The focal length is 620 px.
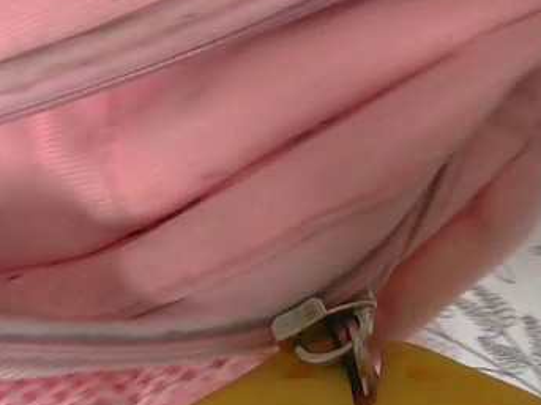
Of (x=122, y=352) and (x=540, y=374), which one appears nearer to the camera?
(x=122, y=352)

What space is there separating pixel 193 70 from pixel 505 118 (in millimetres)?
63

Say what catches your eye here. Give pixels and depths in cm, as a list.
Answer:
- backpack (242,60): 9.9 cm

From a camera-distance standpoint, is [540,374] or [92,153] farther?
[540,374]

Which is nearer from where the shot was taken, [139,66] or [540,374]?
[139,66]

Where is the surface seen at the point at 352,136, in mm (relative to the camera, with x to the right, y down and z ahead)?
(13, -11, 100)

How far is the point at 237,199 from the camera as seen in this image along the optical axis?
0.10m

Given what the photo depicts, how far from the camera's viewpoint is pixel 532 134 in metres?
0.13

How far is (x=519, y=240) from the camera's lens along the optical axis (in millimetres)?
143

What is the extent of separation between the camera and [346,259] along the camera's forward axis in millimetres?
105

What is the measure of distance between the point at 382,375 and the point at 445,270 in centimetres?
5.5

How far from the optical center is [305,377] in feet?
0.27

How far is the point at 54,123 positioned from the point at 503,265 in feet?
0.36

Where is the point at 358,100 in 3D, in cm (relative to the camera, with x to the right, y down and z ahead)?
(1.5, -1.7, 10.0)

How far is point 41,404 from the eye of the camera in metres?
0.11

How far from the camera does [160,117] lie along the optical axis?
102mm

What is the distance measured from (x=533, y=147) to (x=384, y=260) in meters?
0.05

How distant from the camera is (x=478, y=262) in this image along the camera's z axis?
13.4 cm
